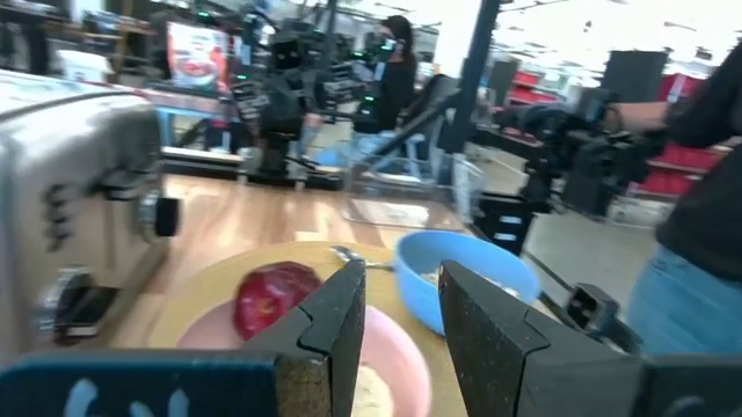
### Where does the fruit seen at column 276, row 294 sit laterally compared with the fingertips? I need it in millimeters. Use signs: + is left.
85

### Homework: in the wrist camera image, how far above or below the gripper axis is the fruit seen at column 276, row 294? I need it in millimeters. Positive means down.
103

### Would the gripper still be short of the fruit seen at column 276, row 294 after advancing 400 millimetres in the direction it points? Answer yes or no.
No

